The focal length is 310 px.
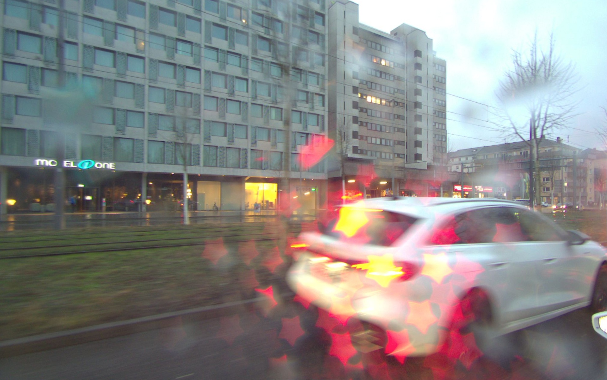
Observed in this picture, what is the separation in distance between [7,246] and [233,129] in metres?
31.5

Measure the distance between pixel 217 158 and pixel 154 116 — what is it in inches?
308

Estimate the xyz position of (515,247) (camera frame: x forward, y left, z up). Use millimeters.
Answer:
(3134, -2113, -528)

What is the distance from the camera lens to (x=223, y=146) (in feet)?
123

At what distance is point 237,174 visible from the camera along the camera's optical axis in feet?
132

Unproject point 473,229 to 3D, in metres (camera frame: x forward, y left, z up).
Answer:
(2.91, -1.56, -0.33)

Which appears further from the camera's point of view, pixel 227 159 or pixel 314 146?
pixel 314 146

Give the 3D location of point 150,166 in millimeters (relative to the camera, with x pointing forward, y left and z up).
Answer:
(33171, 16498, 2695)

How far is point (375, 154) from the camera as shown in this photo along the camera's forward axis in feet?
218

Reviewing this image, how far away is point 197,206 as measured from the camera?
36.7 m

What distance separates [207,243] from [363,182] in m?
41.9

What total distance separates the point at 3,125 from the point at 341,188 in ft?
100

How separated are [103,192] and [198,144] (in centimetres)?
1091

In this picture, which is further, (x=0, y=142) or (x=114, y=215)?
(x=114, y=215)

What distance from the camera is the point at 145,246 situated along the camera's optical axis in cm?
775

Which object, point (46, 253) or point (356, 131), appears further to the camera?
point (356, 131)

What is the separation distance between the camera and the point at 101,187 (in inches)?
1293

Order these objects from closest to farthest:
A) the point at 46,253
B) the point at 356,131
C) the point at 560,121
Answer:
the point at 46,253
the point at 560,121
the point at 356,131

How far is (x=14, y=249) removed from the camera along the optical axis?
7135 millimetres

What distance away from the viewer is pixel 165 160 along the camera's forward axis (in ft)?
112

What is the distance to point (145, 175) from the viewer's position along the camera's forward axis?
114 ft

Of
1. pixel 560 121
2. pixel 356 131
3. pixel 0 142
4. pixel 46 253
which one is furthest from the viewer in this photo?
pixel 356 131

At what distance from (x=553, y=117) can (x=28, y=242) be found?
16131 mm
